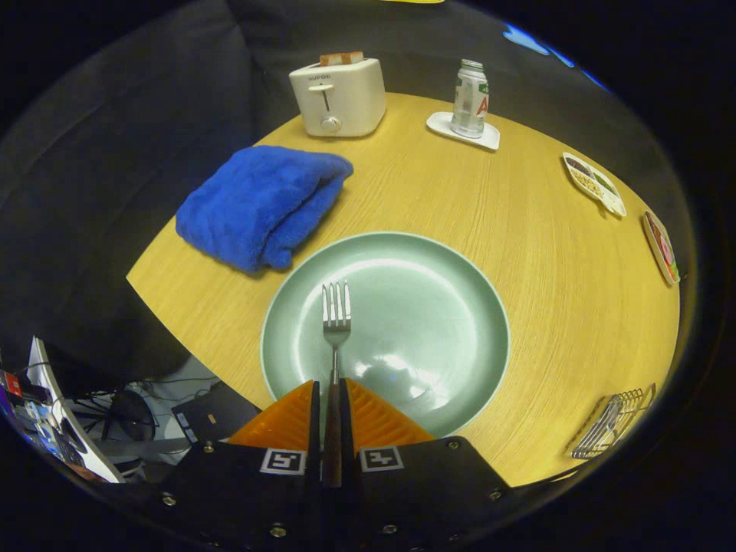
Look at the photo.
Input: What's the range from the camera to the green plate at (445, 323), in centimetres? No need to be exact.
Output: 21 centimetres
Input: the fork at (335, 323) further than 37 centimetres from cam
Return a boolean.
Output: False
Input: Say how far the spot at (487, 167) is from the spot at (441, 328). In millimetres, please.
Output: 306 millimetres
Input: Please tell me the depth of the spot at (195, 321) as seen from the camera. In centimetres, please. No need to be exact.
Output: 22 centimetres
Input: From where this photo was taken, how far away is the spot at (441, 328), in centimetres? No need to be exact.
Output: 20 centimetres
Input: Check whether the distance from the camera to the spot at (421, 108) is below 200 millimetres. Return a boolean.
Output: False
